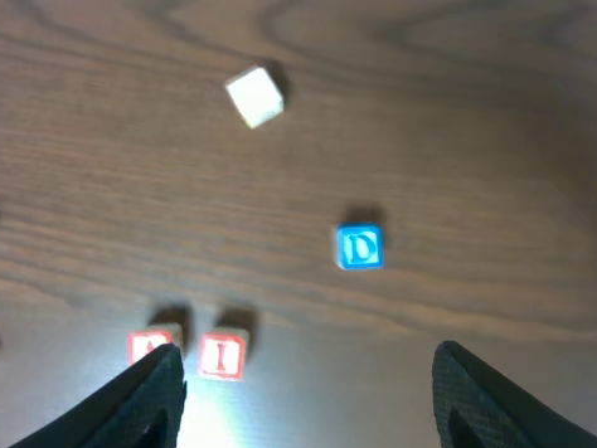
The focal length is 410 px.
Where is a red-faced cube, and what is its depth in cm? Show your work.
Pixel: (223, 346)
Edge pixels: (220, 379), (225, 328)
Size in pixels = √((225 − 220)² + (379 − 328)²) = 51 px
Actual size ≈ 3.6 cm
Distance = focal length × actual size / size in pixels = 410 × 3.6 / 51 = 28.9 cm
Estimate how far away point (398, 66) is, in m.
0.337
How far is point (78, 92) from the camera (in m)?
0.331
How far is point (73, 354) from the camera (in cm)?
31.9
